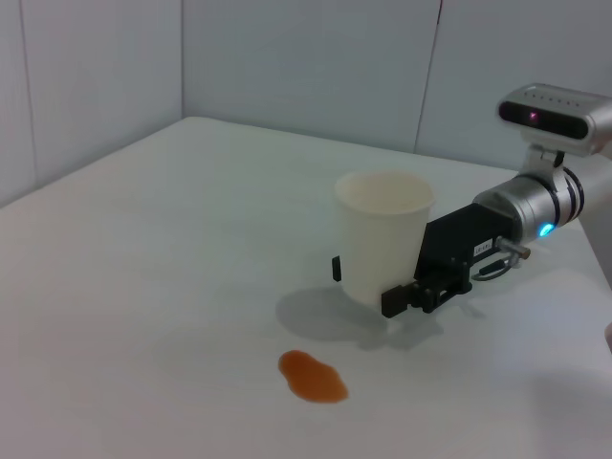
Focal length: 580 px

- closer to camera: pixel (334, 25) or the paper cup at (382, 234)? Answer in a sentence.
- The paper cup at (382, 234) is the nearer one.
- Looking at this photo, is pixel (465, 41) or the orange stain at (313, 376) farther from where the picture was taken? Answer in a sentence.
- Pixel (465, 41) is more distant.
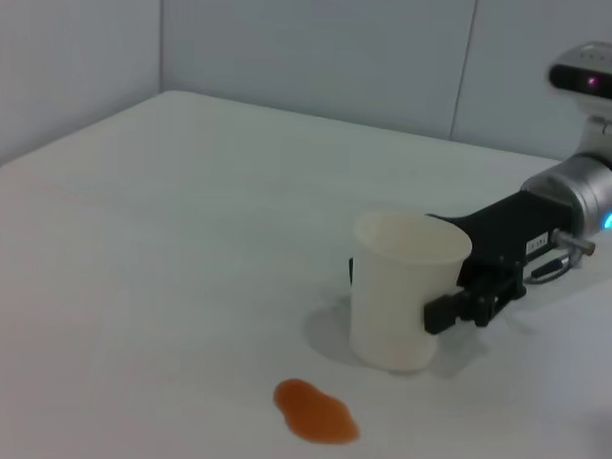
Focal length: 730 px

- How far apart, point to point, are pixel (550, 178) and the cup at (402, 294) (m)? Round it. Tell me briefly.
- Straight line: 0.15m.
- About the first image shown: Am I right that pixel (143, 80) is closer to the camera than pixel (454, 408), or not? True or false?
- false
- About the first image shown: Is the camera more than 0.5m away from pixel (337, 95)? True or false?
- true
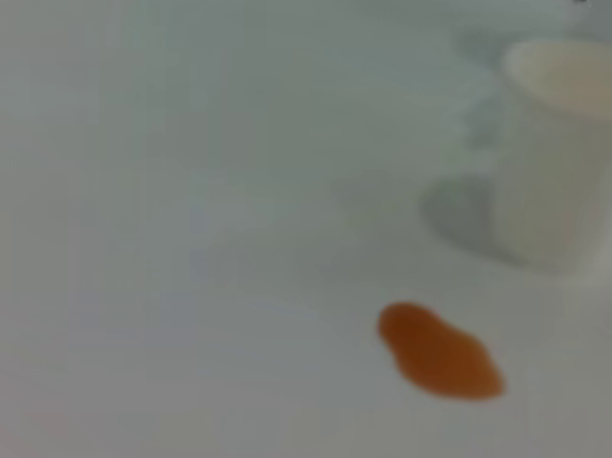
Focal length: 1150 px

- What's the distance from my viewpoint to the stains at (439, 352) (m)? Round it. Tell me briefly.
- Somewhere near 0.43m.
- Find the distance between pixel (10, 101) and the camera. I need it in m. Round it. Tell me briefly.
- Approximately 0.54m.
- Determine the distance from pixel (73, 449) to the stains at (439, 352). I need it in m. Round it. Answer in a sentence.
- It comes to 0.14m.
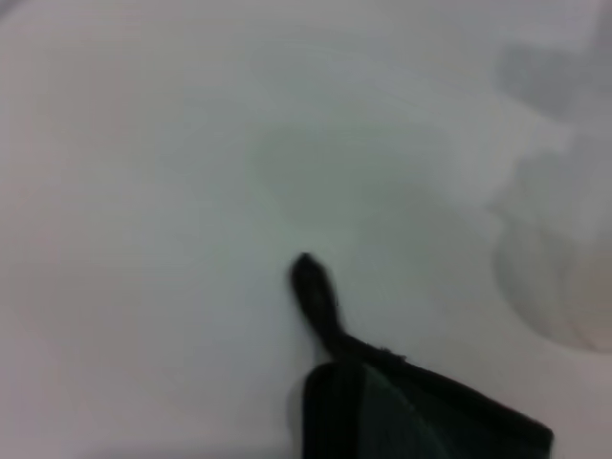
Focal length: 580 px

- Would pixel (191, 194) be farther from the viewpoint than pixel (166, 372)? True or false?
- true
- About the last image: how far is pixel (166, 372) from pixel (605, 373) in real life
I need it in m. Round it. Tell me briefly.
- Straight line: 0.18m.
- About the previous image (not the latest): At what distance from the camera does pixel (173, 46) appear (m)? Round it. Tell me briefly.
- 0.62m.
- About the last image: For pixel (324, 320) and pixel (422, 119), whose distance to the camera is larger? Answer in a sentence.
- Pixel (422, 119) lies farther out.
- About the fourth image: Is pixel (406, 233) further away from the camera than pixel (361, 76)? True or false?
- false
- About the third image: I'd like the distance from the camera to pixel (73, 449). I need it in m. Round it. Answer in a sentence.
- It's about 0.36m away.
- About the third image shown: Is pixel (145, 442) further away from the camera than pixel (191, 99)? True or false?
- false
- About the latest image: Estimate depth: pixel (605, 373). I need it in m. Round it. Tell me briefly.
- Around 0.24m.
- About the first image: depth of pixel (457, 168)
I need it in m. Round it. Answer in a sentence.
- The depth is 0.87m.
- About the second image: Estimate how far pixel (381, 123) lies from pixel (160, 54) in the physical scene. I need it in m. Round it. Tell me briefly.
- Somewhere around 0.29m.
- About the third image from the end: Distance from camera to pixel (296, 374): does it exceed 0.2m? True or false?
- true
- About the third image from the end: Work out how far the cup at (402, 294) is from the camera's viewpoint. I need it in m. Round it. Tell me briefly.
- Somewhere near 0.43m.
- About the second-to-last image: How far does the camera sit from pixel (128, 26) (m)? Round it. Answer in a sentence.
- Pixel (128, 26) sits about 0.63m away.
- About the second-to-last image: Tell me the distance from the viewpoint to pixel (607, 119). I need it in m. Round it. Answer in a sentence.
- That's 0.43m.
